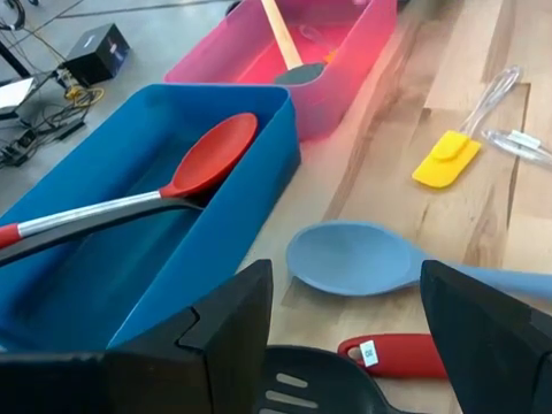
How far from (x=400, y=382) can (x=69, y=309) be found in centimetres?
26.7

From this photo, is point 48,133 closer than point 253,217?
No

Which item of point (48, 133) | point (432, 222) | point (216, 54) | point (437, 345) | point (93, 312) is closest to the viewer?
point (437, 345)

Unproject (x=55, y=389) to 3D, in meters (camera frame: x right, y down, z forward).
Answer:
(-0.022, 0.018, 0.039)

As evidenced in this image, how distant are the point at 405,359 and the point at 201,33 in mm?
3157

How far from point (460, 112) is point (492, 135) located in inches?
1.63

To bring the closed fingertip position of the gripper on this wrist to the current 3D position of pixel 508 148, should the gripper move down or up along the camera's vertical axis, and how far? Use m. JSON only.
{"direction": "up", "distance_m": 0.066}

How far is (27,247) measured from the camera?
0.287 m

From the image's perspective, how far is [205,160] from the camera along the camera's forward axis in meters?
0.346

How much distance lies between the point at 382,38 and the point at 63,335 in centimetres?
42.5

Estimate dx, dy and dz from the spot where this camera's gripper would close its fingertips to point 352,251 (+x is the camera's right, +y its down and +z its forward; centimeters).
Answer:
(3.1, 1.0, 14.3)

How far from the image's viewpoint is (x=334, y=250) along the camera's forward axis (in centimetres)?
25.4

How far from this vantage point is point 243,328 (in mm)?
78

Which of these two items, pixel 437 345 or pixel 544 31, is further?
pixel 544 31

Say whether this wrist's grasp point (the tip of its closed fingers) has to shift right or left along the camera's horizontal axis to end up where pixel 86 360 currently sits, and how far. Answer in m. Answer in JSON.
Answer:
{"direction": "left", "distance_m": 0.039}

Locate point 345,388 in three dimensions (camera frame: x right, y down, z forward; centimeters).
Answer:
(3.8, 9.8, 19.7)

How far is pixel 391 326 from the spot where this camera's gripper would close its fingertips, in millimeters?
134

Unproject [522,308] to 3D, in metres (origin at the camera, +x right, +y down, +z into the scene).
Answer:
(0.049, 0.020, 0.069)

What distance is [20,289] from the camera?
0.334 metres

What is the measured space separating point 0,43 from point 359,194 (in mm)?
3568

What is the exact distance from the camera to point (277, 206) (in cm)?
32.0

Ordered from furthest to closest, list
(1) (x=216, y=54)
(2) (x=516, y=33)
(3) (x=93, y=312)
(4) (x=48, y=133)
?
1. (4) (x=48, y=133)
2. (1) (x=216, y=54)
3. (2) (x=516, y=33)
4. (3) (x=93, y=312)

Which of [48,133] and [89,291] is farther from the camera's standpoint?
[48,133]

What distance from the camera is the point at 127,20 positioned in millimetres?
3664

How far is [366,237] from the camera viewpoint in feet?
0.819

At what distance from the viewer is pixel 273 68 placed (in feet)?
1.575

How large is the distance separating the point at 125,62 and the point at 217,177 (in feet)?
10.235
